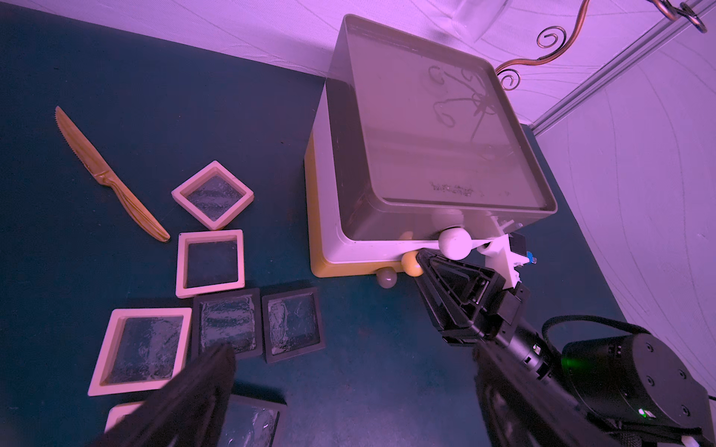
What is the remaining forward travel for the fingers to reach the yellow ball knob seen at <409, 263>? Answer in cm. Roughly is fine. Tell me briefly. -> About 16 centimetres, forward only.
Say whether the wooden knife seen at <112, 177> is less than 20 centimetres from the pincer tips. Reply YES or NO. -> NO.
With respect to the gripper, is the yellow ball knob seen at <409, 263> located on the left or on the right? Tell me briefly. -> The yellow ball knob seen at <409, 263>? right.
